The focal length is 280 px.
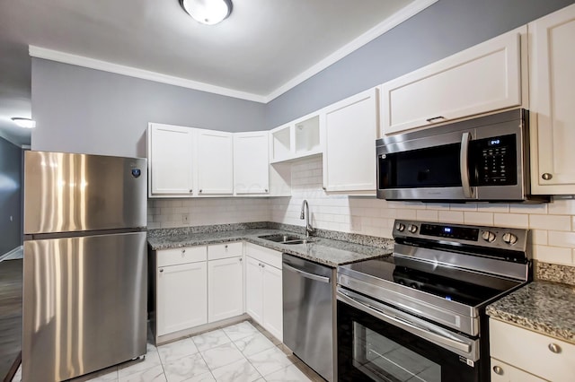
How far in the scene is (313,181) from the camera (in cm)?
311

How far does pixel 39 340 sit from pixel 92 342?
33 cm

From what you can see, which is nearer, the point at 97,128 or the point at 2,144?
the point at 97,128

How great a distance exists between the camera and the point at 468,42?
69.0 inches

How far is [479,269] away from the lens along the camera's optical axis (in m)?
1.59

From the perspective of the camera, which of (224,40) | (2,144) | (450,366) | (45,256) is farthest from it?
(2,144)

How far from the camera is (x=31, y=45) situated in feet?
8.33

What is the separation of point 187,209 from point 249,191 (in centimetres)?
76

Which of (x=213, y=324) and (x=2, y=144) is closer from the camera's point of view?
(x=213, y=324)

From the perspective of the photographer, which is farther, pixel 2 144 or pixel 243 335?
pixel 2 144

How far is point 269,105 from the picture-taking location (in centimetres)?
391

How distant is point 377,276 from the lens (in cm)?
159

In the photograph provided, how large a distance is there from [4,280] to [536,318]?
6757 millimetres

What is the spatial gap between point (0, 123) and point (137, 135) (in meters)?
4.28

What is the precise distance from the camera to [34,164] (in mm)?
1983

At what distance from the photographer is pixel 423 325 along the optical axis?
1.31 meters

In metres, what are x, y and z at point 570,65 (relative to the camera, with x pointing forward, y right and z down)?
(1.19, 1.19, -0.53)

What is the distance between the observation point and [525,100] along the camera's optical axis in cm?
131

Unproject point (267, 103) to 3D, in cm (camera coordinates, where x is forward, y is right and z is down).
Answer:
(395, -28, -123)

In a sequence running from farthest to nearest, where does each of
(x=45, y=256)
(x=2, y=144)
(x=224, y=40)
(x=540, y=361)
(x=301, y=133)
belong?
(x=2, y=144) → (x=301, y=133) → (x=224, y=40) → (x=45, y=256) → (x=540, y=361)

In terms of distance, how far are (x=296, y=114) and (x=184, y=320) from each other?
249 centimetres

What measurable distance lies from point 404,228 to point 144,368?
7.61 ft

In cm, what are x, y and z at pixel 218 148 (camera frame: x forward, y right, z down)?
(314, -77, -48)
